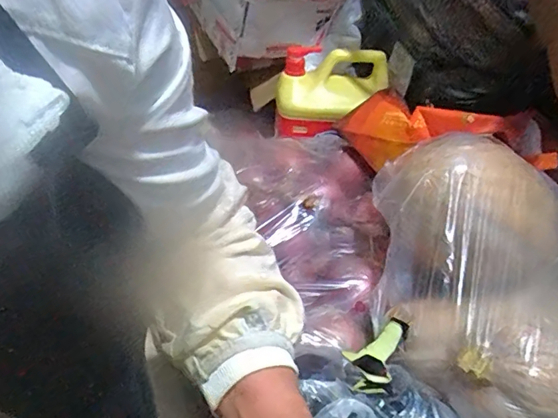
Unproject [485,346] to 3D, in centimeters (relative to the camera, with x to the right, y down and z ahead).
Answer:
(18.0, 12.0, 42.7)

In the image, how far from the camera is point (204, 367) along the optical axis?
1.089 ft

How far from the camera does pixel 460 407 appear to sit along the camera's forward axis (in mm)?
433

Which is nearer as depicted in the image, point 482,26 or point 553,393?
point 553,393

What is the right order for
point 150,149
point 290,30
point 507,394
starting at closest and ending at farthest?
1. point 150,149
2. point 507,394
3. point 290,30

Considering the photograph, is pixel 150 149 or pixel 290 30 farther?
pixel 290 30

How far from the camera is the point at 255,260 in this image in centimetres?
36.9

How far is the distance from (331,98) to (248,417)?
683 mm

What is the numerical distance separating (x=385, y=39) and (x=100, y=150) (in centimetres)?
77.8

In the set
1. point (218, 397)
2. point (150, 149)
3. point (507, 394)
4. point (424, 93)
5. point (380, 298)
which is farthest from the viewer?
point (424, 93)

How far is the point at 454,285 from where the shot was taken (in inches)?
19.09

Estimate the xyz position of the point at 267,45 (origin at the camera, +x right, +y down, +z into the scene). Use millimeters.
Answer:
(-24, -343, 1027)

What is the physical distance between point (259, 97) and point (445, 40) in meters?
0.41

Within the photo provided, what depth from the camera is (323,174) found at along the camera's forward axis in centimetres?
72.2

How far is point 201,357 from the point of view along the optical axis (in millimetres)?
334

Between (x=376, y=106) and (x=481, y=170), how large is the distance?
232mm

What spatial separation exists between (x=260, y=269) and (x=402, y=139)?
38.7 centimetres

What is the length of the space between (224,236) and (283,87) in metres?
0.60

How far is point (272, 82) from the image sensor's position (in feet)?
3.41

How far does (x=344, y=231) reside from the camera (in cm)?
69.5

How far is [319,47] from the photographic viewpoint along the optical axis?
38.73 inches

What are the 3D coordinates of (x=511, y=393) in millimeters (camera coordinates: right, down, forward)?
(190, 151, 401)

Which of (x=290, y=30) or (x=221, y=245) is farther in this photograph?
(x=290, y=30)
